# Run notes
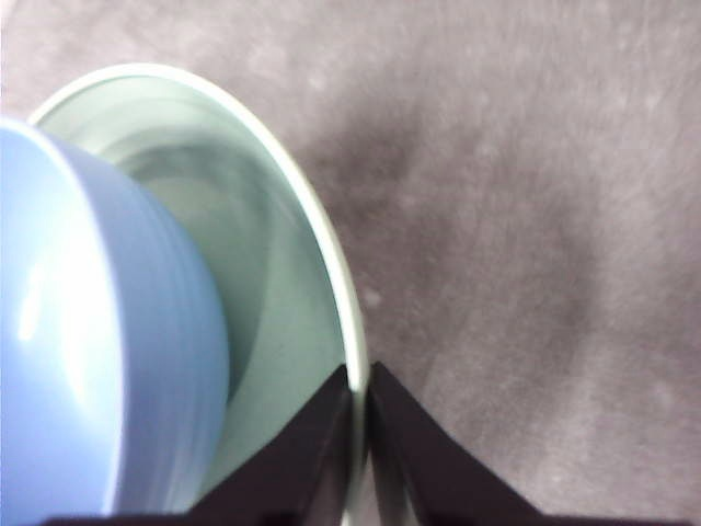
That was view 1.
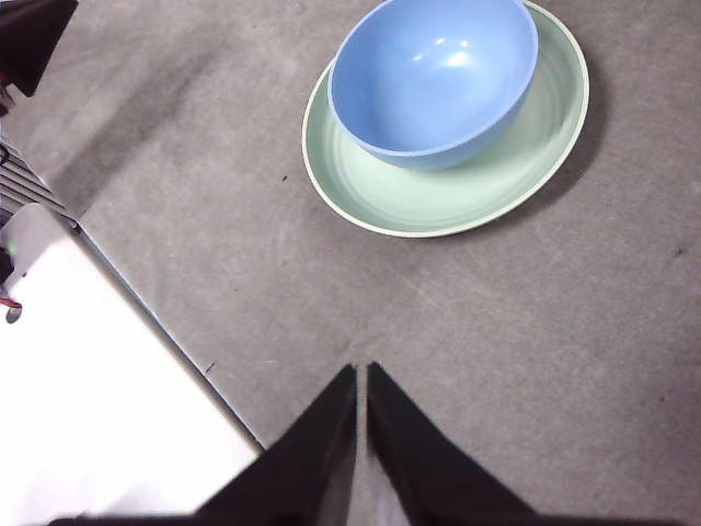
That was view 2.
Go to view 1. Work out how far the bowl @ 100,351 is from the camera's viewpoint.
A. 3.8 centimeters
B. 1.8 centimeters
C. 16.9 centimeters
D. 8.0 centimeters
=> C.
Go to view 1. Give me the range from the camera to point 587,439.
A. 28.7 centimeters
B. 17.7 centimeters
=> B.
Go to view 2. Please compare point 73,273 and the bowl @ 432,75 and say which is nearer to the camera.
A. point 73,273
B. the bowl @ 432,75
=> B.
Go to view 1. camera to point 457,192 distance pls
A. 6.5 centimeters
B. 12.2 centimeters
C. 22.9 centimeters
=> C.
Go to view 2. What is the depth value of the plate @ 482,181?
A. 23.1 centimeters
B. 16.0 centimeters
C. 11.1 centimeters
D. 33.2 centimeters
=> D.
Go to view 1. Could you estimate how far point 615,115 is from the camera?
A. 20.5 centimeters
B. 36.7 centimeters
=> A.
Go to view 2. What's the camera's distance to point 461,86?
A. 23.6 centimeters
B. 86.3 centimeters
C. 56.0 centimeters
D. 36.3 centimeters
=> D.
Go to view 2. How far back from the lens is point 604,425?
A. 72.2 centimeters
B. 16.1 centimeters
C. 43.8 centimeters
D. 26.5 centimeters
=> D.
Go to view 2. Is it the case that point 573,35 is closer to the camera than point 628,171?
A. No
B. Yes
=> A.
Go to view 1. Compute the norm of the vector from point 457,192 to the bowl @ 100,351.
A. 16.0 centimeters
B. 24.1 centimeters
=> A.
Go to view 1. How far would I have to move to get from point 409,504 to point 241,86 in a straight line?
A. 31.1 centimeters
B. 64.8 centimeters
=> A.
